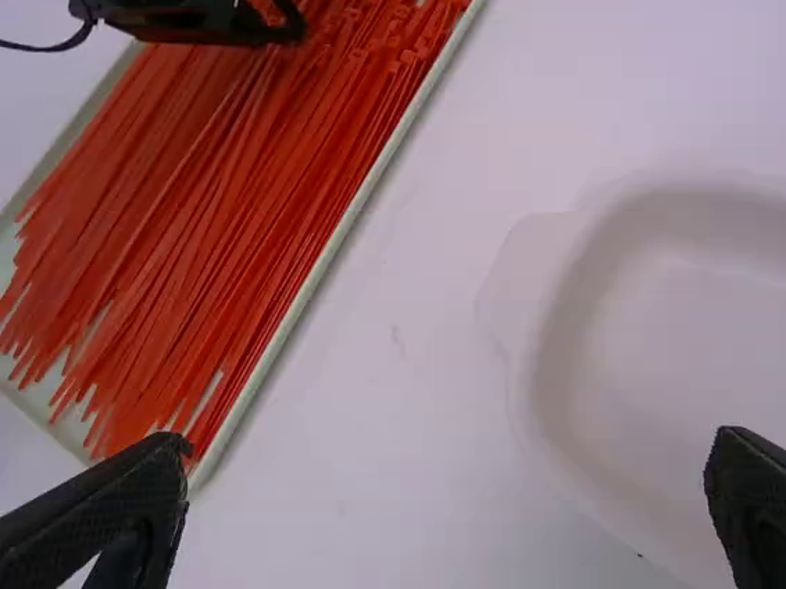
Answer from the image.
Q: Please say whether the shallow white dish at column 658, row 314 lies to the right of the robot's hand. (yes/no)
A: yes
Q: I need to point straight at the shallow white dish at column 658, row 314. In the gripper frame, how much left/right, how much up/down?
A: 9.2 cm right, then 5.2 cm down
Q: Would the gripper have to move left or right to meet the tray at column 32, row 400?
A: left
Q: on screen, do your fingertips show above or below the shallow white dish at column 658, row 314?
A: below
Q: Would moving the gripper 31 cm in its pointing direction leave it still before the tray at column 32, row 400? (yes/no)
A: no
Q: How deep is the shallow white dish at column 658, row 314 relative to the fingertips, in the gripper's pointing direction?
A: 13.4 cm
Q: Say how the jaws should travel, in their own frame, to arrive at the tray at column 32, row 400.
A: 24.9 cm left, then 14.2 cm down, then 18.2 cm forward
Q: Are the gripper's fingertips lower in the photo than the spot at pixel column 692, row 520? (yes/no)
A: no
